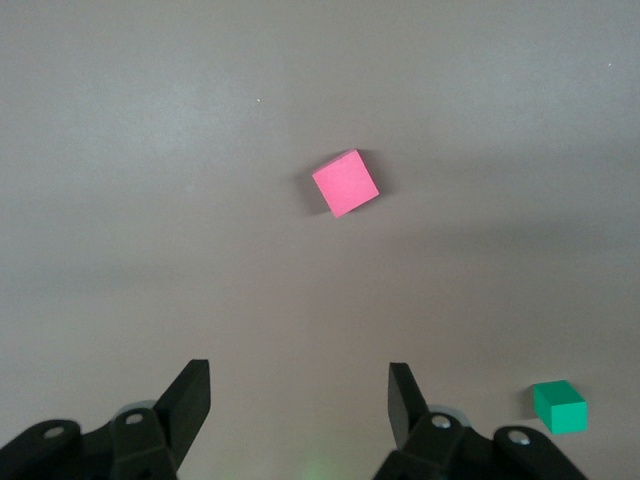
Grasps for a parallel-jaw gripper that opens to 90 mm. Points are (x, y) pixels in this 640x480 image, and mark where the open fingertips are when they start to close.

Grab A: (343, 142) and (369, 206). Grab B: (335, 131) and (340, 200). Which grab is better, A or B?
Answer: A

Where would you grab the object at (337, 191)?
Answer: [[316, 197], [373, 165]]

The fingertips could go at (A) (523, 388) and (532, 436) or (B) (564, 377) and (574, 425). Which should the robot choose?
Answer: B

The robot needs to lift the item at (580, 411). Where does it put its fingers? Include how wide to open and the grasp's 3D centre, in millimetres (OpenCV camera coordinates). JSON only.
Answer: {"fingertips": [[543, 426], [566, 380]], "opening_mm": 83, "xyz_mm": [345, 238, 572]}

